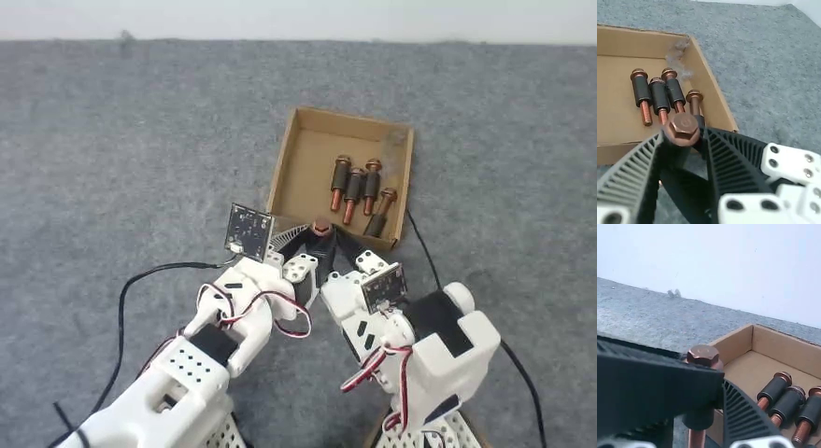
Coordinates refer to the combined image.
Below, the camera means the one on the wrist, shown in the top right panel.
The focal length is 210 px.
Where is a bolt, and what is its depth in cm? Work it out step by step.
Location: (683, 129)
Opposite edges: (671, 118), (695, 142)
Apparent span = sqrt((695 - 671)^2 + (142 - 118)^2) = 34 px
True span ≈ 1.8 cm
Distance from the camera = focal length * true span / apparent span = 210 * 1.8 / 34 = 11.1 cm
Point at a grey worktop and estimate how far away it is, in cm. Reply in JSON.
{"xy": [765, 56], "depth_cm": 41.3}
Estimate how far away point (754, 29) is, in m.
0.488
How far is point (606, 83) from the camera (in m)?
0.245
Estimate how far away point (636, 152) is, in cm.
10.5
